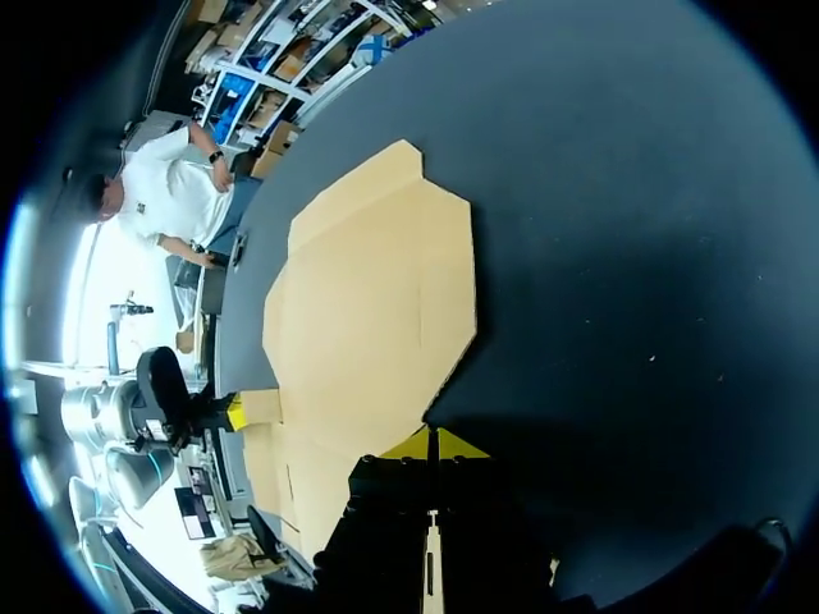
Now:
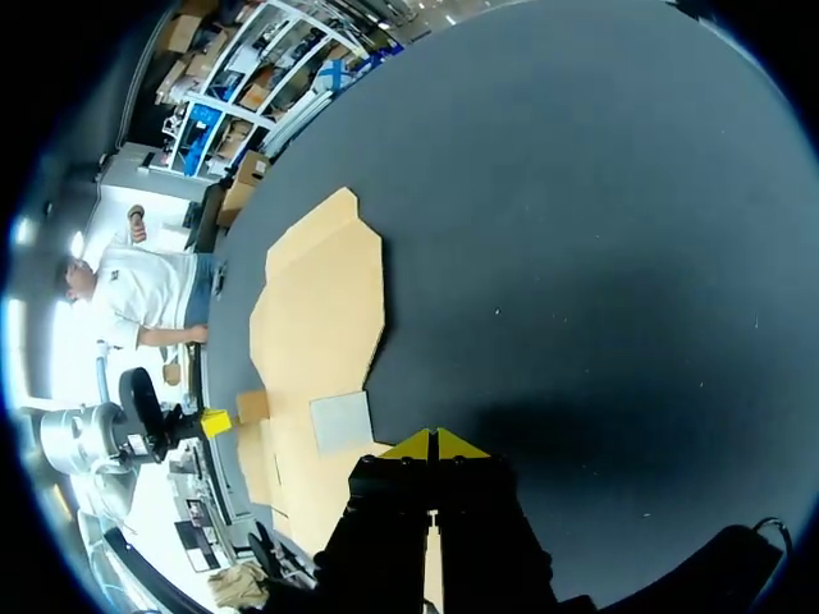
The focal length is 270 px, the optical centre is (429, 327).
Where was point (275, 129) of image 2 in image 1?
[310, 101]
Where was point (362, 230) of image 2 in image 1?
[431, 192]
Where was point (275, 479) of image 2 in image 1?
[286, 488]
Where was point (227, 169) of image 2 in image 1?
[257, 138]
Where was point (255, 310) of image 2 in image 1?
[272, 290]
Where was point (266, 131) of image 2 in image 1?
[301, 102]
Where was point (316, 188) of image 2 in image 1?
[360, 144]
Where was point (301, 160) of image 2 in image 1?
[340, 118]
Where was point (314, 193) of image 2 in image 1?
[356, 150]
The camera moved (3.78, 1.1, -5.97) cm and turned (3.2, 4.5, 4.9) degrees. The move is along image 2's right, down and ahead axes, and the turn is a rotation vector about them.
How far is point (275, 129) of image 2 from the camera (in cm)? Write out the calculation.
Same point in image 1: (310, 101)
Lens distortion: too large to triangulate
Depth ≈ 169.5 cm
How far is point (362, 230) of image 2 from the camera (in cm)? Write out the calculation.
Same point in image 1: (431, 192)
Lens distortion: too large to triangulate
Depth ≈ 20.0 cm
